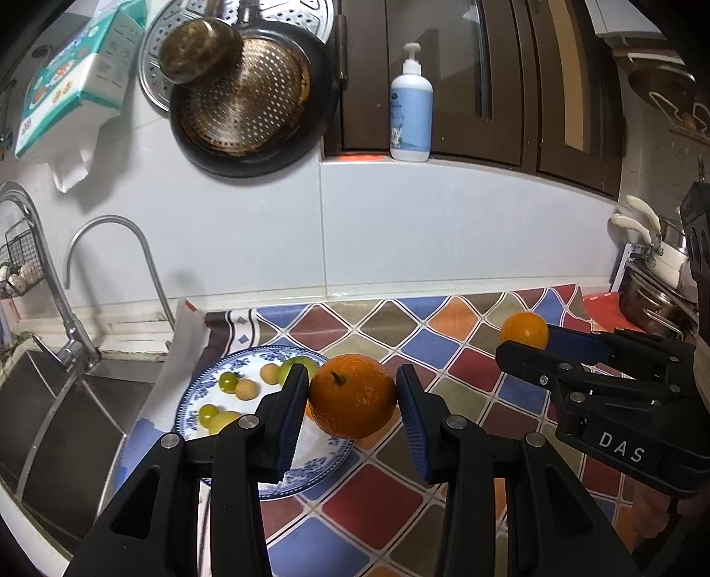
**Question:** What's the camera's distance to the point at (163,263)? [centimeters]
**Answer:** About 37.2 cm from the camera.

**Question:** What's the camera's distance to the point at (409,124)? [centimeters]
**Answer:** About 31.3 cm from the camera.

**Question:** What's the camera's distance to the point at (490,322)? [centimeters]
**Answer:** About 42.9 cm from the camera.

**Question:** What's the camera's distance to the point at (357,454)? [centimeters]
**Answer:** About 24.6 cm from the camera.

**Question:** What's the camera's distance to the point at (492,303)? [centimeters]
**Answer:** About 42.5 cm from the camera.

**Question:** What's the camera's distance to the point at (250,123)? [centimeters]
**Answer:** About 25.3 cm from the camera.

